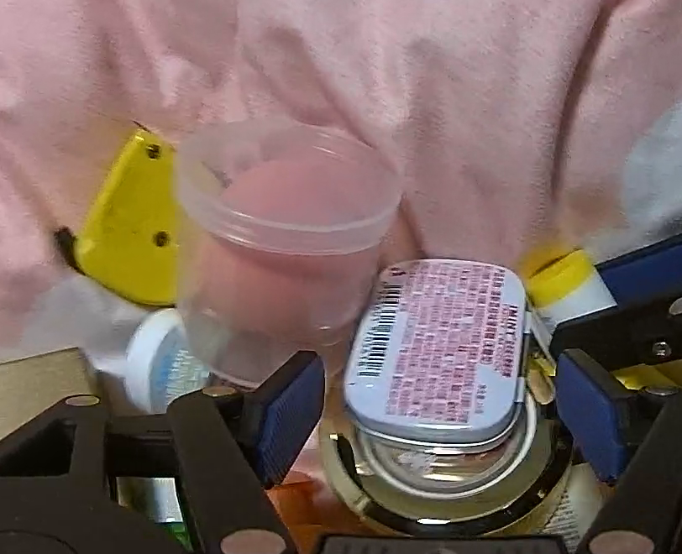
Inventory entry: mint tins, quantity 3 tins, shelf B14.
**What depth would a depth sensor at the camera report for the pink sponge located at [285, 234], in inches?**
6.1 in

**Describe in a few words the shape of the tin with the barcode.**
Rectangular with rounded corners

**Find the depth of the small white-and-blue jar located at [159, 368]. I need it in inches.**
7.5 in

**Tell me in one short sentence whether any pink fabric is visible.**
Yes, there is pink fabric behind the objects.

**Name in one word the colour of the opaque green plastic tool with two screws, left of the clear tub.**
Yellow

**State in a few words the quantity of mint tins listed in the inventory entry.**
3 tins

